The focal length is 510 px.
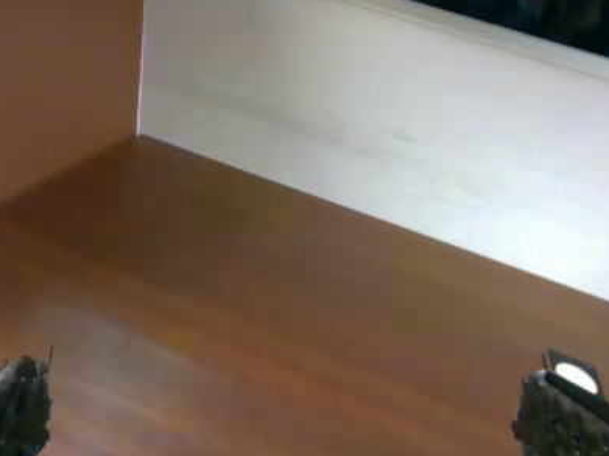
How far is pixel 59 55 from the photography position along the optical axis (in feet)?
2.460

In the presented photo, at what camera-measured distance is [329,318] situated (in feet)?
2.269

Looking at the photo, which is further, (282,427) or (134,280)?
(134,280)

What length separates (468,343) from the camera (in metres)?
0.725

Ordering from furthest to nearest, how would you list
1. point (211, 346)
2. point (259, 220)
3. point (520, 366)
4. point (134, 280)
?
1. point (259, 220)
2. point (520, 366)
3. point (134, 280)
4. point (211, 346)

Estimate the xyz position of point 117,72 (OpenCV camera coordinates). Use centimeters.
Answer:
(-34.2, -28.4, 90.8)

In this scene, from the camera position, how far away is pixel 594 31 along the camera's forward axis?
81.1 centimetres

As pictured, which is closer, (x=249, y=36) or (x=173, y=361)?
(x=173, y=361)

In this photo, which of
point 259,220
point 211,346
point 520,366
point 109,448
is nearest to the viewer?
point 109,448

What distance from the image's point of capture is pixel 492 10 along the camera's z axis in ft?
2.735

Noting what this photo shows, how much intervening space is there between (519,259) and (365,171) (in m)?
0.333

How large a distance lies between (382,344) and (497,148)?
42.8 cm

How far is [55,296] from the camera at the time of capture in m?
0.591

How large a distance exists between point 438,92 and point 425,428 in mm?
551

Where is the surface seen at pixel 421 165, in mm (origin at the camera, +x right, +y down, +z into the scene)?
(213, -114, 927)

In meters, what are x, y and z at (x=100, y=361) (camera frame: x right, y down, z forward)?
(-0.215, 0.141, 0.530)

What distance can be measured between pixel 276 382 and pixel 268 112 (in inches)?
21.70

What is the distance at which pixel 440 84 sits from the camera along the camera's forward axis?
85.8 cm

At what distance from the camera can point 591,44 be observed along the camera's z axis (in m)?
0.818

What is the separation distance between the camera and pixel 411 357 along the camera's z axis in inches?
26.26

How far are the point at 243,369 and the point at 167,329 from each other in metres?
0.103

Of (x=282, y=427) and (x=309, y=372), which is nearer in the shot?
(x=282, y=427)

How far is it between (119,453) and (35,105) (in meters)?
0.528
